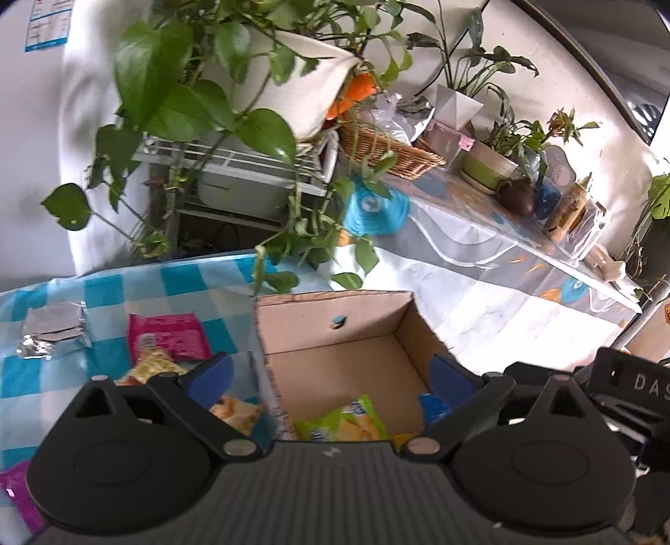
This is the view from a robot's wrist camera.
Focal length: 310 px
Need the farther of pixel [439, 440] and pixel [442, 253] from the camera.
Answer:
pixel [442, 253]
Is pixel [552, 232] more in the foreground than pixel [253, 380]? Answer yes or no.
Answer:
no
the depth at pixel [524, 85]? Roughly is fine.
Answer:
58 centimeters
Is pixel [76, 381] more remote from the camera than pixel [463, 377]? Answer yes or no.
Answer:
yes
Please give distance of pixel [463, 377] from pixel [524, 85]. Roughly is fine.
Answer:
86 centimeters
